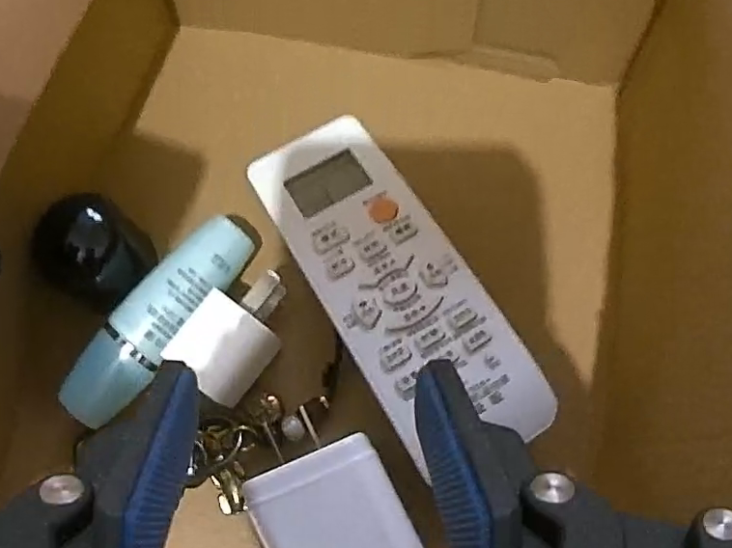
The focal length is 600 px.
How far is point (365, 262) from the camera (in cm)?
19.4
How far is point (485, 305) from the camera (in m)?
0.180
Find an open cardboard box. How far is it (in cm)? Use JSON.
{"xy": [695, 229], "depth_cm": 13.6}
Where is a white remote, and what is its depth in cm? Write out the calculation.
Pixel: (398, 278)
Opposite edges: (338, 333), (463, 259)
Size in the image = sqrt((463 - 338)^2 + (333 - 259)^2) = 145 px
Actual size: about 4.7 cm
Distance = focal length * actual size / size in the image = 600 * 4.7 / 145 = 19.4 cm
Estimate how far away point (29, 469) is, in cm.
19.8
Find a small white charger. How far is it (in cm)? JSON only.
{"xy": [228, 343], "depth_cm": 18.3}
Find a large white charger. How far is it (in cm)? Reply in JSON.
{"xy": [340, 524], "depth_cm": 15.5}
